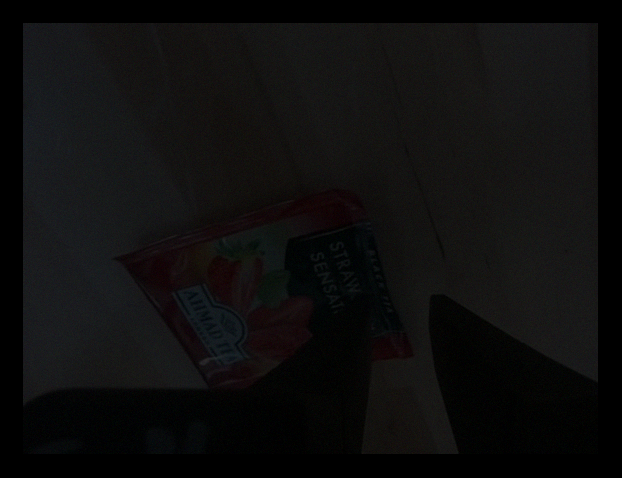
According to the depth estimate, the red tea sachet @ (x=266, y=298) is 12.0cm from the camera.
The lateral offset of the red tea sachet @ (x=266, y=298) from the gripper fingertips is 4.0cm to the left.
